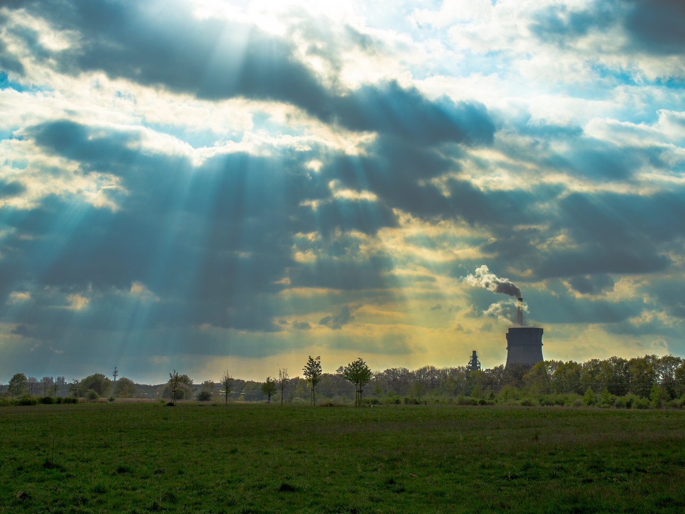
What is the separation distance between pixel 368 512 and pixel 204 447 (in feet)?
51.7

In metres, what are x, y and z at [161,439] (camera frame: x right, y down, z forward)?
(-12.19, 12.42, 29.31)

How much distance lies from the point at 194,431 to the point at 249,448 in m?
10.9

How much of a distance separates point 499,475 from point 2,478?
771 inches

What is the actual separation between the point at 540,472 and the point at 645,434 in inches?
490

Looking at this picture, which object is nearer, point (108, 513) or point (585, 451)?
point (108, 513)

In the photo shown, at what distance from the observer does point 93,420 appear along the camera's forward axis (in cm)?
4314

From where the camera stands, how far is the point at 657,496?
13468 millimetres

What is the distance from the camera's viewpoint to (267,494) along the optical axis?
50.7 ft

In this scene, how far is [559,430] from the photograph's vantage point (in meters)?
30.6

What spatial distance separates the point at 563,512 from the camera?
12.8 meters

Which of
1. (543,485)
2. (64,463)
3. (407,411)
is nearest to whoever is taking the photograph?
(543,485)

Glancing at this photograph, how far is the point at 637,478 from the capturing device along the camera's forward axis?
15837 millimetres

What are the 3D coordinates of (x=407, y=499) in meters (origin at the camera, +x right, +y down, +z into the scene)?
(2.13, 8.10, 14.68)

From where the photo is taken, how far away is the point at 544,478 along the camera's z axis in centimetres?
1671

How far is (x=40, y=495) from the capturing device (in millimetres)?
14823

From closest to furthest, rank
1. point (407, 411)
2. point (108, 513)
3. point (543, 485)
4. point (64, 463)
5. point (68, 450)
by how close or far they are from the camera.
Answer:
point (108, 513) → point (543, 485) → point (64, 463) → point (68, 450) → point (407, 411)

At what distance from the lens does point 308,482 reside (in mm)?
17098

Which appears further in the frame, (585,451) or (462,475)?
(585,451)

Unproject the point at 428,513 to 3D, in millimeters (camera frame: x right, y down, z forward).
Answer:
(2494, 7555, 12980)

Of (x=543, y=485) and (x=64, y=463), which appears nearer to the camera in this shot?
(x=543, y=485)

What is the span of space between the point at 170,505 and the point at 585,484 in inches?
548

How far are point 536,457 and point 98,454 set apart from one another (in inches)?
870
